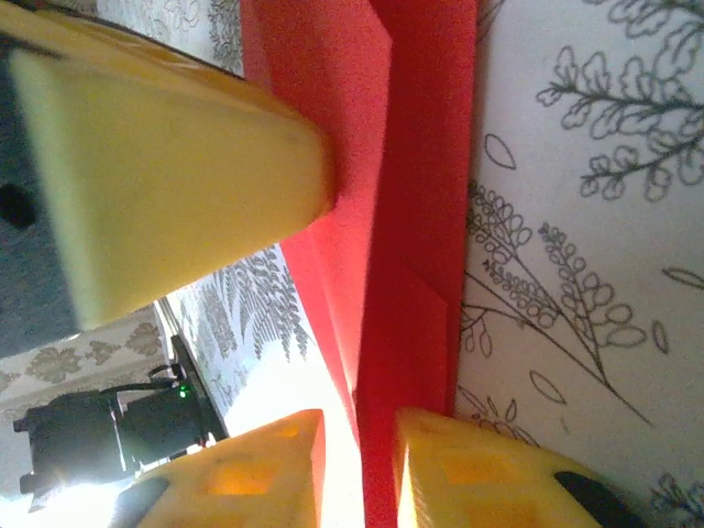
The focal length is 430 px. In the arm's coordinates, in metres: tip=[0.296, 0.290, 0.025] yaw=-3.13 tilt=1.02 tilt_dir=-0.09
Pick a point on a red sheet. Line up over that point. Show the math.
Red sheet: pixel (377, 70)
Where the gripper would land: (379, 419)
Gap right in the picture ≈ -0.004 m
Gap up in the picture ≈ 0.071 m
Picture right, in the arm's axes = (cos(yaw), sin(yaw)) = (cos(-3.13), sin(-3.13)) = (-1.000, -0.012)
Picture up, in the arm's axes = (-sin(yaw), cos(yaw)) = (0.012, -1.000)
Move = gap right * picture right + gap up * picture up = -0.004 * (-1.000, -0.012) + 0.071 * (0.012, -1.000) = (0.005, -0.071) m
New position = tip + move = (0.296, 0.290) + (0.005, -0.071) = (0.301, 0.219) m
Length of the move = sqrt(0.005^2 + (-0.071)^2) = 0.071 m
Lined up before moving (within 0.02 m)? 0.071 >= 0.02, so no
